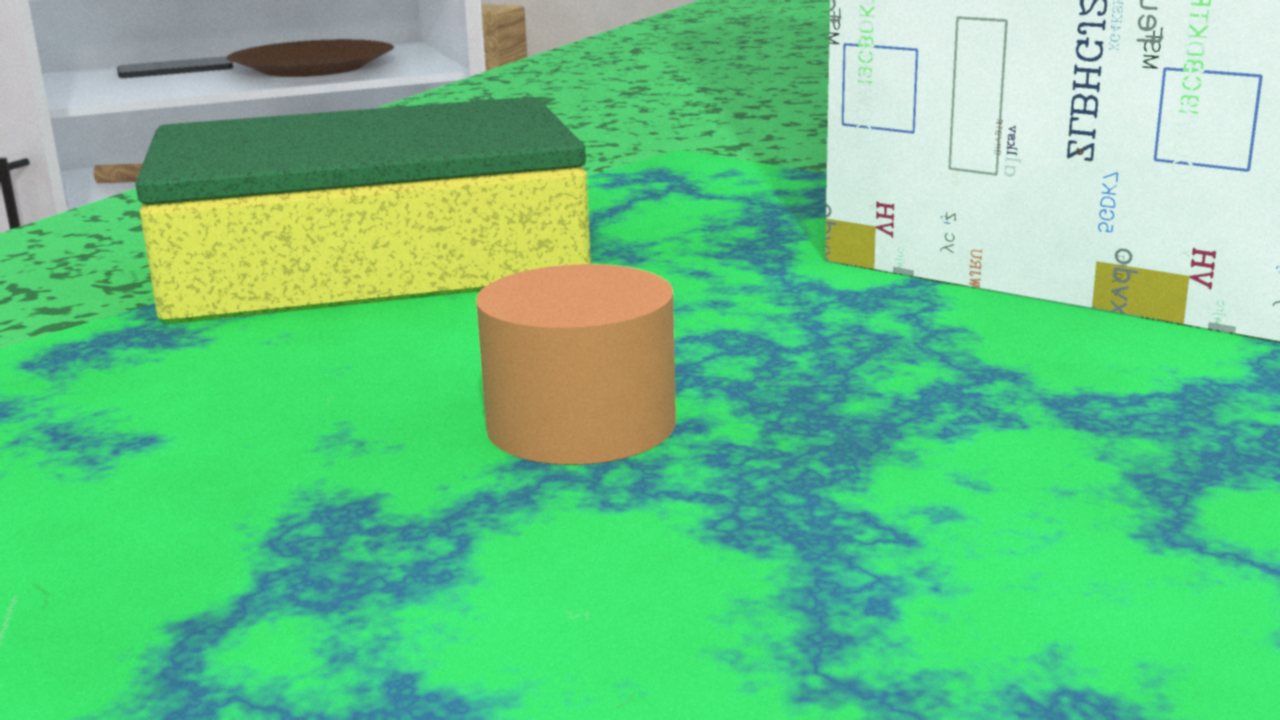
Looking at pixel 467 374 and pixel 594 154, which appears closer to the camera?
pixel 467 374

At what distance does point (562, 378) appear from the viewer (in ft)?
0.844

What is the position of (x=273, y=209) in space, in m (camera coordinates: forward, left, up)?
(0.341, 0.090, 0.037)

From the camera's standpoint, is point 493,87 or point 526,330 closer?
point 526,330

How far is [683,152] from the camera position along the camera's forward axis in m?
0.505

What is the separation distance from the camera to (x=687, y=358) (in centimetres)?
31.4

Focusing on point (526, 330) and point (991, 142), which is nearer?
point (526, 330)

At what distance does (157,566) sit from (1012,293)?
214 mm

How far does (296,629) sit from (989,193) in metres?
0.207

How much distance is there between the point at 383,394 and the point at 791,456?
0.092m

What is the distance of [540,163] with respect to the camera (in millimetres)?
353

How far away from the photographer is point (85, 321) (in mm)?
351

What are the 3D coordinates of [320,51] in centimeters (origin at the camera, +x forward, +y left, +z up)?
(197.2, 45.4, 43.8)

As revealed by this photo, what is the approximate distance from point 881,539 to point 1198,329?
13.0 centimetres

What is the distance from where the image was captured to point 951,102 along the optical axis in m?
0.340

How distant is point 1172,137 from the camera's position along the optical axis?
0.311 m

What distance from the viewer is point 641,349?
0.854 ft
